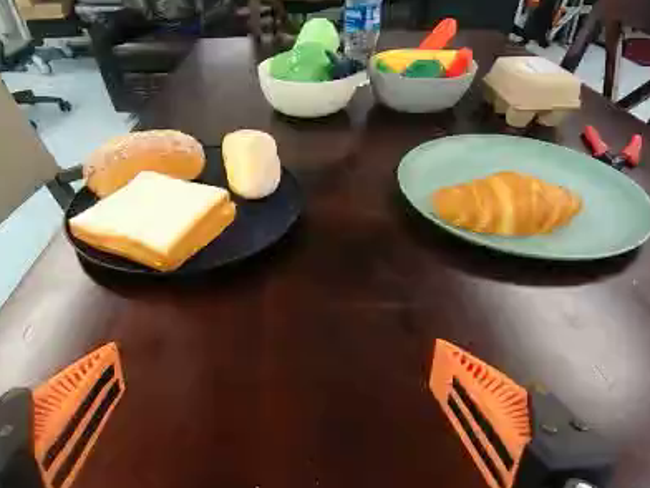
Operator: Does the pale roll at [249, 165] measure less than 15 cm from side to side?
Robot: yes
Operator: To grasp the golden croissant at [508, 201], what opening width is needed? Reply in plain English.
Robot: Approximately 6.4 cm.
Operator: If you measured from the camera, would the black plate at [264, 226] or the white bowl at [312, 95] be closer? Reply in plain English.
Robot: The black plate is closest.
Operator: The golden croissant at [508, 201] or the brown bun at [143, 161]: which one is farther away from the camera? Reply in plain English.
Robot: The brown bun is more distant.
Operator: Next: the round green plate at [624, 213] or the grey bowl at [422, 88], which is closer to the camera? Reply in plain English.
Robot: The round green plate is nearer.
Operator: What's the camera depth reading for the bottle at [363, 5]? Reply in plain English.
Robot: I'd estimate 66.4 cm.
